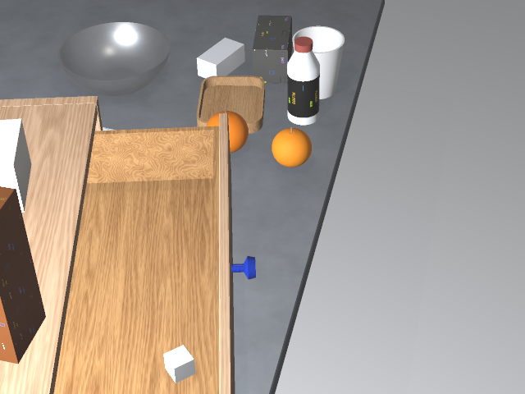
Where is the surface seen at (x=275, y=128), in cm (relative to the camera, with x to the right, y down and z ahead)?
(2.1, -11.6, 171.3)

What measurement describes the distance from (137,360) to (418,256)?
53.89 inches

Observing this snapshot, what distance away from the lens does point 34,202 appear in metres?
1.172

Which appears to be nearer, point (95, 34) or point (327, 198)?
point (327, 198)

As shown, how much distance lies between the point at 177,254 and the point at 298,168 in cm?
40.8

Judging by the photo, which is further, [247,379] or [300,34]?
[300,34]

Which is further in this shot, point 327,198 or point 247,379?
point 327,198

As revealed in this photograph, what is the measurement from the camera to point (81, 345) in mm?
1160

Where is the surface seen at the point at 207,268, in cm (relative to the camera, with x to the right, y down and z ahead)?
(-6.7, 8.9, 125.2)

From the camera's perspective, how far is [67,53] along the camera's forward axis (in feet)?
5.971

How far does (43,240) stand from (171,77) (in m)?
0.771

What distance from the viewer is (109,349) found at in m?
1.155

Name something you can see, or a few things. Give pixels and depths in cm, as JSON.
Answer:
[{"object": "tray", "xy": [233, 98], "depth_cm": 177.8}]

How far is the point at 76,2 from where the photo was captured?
2060mm

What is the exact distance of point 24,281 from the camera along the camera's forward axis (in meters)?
0.969

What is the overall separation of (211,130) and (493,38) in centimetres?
201.8

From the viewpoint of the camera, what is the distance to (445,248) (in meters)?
2.429

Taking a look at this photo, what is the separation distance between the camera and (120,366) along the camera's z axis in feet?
3.724
